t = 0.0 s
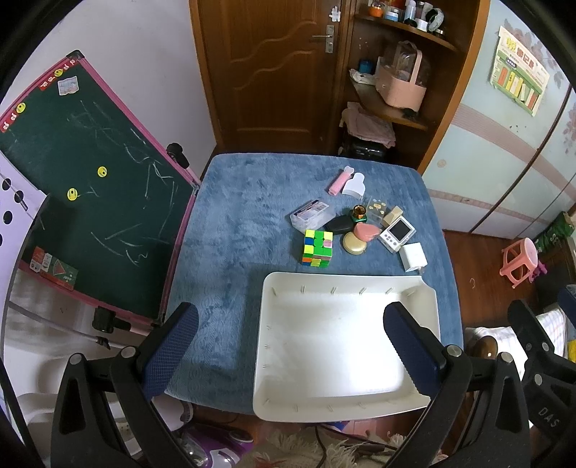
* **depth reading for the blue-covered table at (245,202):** 52.0 cm
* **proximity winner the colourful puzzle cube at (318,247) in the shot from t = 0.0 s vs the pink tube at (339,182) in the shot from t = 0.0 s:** the colourful puzzle cube
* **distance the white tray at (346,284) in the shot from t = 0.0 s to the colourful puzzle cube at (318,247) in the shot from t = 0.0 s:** 8.6 cm
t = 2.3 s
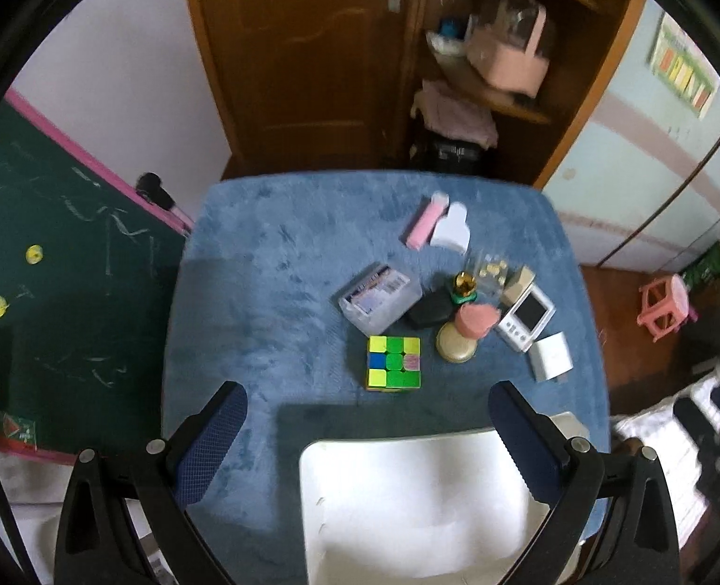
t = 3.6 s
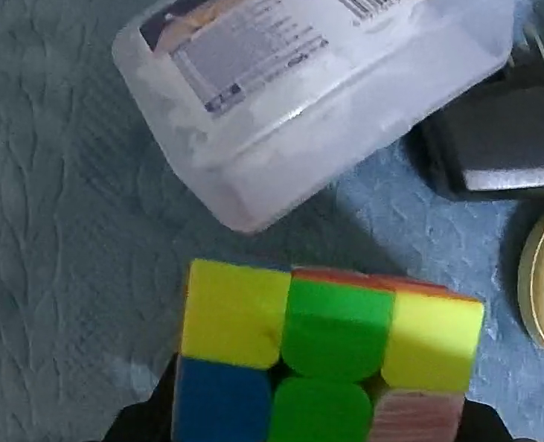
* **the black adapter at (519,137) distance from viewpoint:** 10.7 cm
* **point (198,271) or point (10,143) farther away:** point (10,143)
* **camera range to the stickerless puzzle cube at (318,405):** 7.6 cm
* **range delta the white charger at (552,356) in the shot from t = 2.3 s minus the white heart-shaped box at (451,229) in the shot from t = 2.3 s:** -8.1 cm
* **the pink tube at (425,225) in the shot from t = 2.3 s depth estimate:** 38.6 cm
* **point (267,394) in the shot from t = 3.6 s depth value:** 7.7 cm
